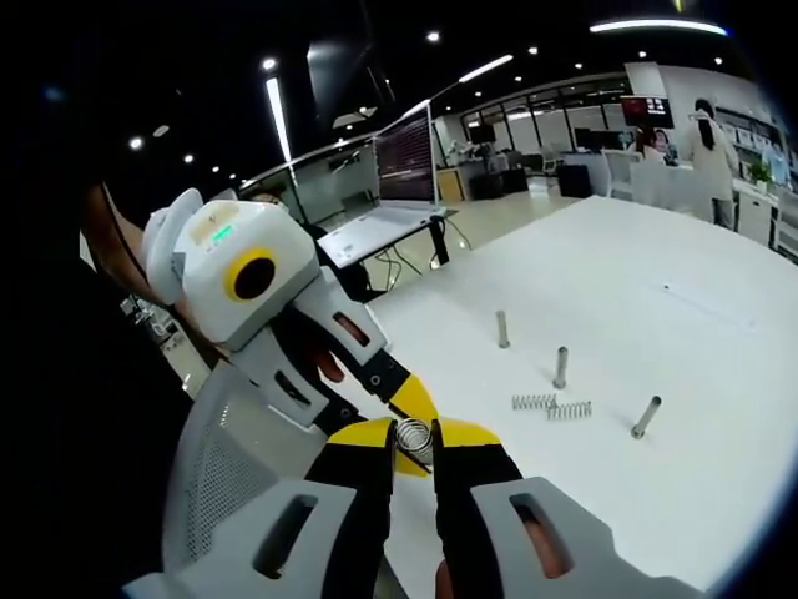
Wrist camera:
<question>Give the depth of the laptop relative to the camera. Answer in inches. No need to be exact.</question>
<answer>24</answer>
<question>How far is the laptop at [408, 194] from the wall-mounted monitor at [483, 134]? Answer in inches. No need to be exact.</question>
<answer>212</answer>
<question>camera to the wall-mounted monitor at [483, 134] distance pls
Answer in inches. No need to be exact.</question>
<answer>179</answer>
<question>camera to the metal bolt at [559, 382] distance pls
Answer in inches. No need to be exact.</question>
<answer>10</answer>
